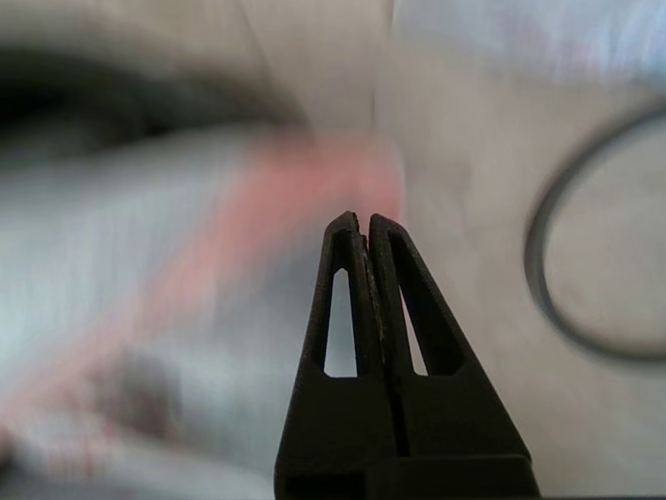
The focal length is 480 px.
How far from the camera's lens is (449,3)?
0.33 m

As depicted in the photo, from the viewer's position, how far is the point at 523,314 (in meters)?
0.48

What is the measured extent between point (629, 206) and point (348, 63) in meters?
0.28

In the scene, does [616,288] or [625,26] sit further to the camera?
[616,288]

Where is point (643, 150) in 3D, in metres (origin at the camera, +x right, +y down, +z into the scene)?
(0.270, -0.087, 0.410)

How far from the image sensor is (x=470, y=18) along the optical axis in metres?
0.33

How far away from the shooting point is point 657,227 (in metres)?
0.43

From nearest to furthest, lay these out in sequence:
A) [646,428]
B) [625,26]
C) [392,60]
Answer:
[625,26]
[392,60]
[646,428]

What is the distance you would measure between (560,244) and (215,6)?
37.9 cm

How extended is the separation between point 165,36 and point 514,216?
35.5 cm

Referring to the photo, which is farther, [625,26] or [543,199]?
[543,199]

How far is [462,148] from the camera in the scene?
0.43 metres

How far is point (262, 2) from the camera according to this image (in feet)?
1.29

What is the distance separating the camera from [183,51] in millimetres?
414

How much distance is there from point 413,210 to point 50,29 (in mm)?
367

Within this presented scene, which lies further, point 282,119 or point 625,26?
point 282,119

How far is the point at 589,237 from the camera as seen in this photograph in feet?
1.47

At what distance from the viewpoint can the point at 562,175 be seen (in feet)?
1.40

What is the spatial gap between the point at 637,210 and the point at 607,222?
1.06 inches

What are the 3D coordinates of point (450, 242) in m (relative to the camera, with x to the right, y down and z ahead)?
(0.114, -0.007, 0.462)

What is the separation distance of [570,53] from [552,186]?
159mm

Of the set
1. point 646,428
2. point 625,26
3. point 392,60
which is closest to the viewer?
point 625,26

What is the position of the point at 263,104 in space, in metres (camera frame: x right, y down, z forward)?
(-0.063, -0.131, 0.428)
